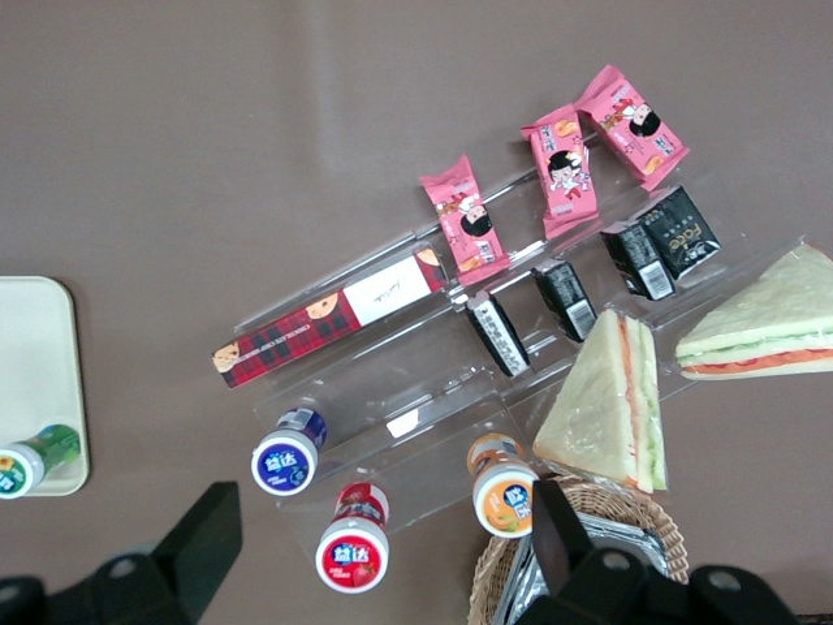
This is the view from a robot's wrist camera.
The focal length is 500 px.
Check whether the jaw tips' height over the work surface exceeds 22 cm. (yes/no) Yes.
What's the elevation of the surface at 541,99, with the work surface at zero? Measured up from the work surface, the surface at 541,99 is at 0.0 cm.
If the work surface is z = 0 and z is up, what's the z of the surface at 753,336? The surface at 753,336 is 20.6 cm above the work surface.
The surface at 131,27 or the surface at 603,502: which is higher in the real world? Of the surface at 131,27 and the surface at 603,502, the surface at 603,502 is higher.
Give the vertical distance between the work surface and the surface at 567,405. The surface at 567,405 is 17.7 cm above the work surface.
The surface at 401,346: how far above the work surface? The surface at 401,346 is 1.8 cm above the work surface.
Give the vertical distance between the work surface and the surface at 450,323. Measured up from the work surface, the surface at 450,323 is at 2.2 cm.
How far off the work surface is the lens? The camera is 58.4 cm above the work surface.
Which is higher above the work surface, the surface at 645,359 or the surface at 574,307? Of the surface at 645,359 and the surface at 574,307, the surface at 645,359 is higher.
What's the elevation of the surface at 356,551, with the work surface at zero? Measured up from the work surface, the surface at 356,551 is at 23.5 cm.
